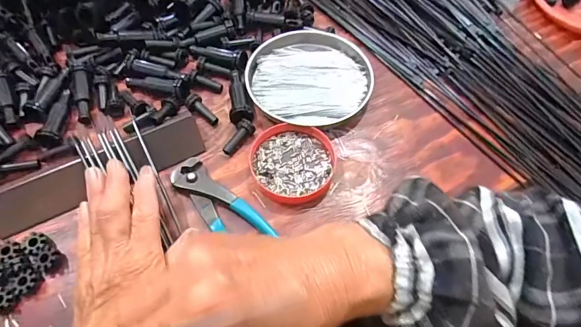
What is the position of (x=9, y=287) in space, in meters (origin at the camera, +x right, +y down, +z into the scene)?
(-0.221, 0.098, 0.301)

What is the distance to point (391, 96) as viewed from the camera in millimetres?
416

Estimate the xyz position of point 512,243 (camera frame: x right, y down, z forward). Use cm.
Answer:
(12.1, 4.4, 20.8)

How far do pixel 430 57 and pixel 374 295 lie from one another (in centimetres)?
33.0

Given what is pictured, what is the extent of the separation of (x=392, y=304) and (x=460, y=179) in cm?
20.2

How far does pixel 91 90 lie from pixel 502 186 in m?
0.424

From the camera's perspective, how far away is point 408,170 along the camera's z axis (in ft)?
1.221

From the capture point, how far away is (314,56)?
0.442 m

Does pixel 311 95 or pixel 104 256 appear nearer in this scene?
pixel 104 256

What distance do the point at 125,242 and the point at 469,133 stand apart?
339 millimetres

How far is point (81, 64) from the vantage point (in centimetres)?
41.1

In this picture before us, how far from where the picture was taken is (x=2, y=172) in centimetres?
35.9

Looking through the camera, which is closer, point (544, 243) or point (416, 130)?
point (544, 243)

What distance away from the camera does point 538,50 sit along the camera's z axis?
1.421 feet

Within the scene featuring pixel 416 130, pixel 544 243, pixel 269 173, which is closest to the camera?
pixel 544 243

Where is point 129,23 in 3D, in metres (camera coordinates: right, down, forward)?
(-0.190, -0.166, 0.454)

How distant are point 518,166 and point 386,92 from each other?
0.150 meters

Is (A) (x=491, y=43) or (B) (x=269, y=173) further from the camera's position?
(A) (x=491, y=43)

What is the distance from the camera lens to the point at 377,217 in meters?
0.225

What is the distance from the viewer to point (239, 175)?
367 mm

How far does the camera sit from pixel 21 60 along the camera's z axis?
41.9cm

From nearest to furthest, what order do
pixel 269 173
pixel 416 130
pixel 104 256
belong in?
1. pixel 104 256
2. pixel 269 173
3. pixel 416 130

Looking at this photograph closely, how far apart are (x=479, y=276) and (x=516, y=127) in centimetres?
27.2
